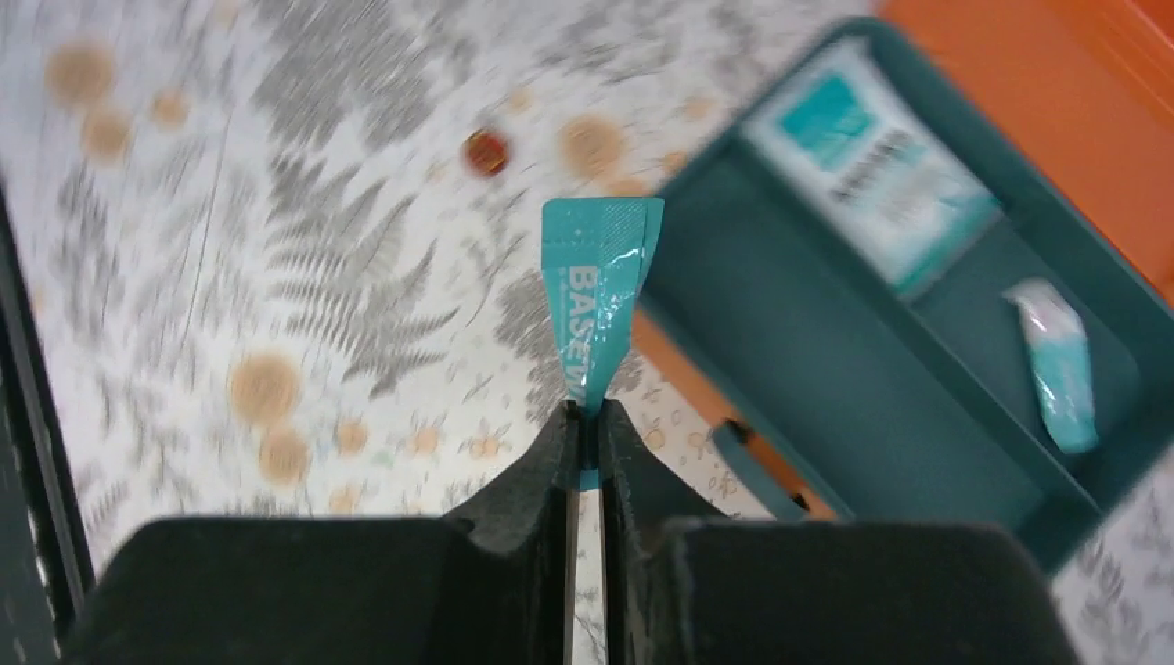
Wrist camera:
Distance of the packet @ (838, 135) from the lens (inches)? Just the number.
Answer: 9.8
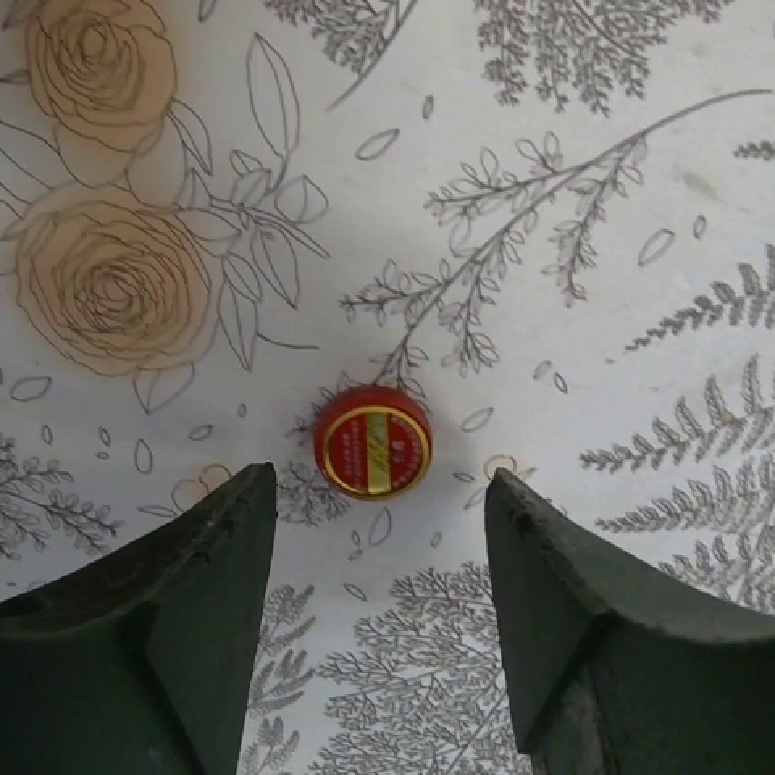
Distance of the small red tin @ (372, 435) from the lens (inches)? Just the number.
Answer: 5.9
